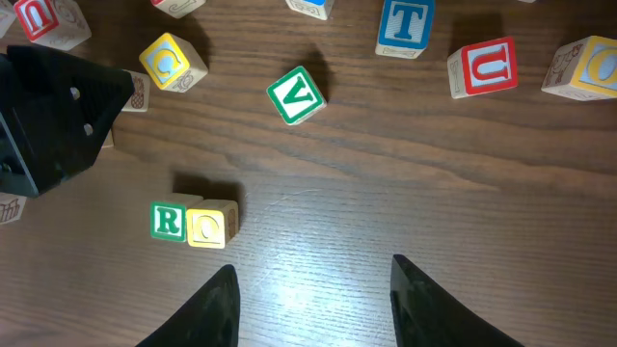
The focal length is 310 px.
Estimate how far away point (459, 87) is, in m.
0.203
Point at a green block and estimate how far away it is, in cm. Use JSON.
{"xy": [294, 94], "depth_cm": 21.1}
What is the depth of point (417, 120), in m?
0.229
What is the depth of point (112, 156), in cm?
27.4
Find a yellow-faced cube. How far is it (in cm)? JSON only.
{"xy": [172, 62], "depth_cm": 22.1}
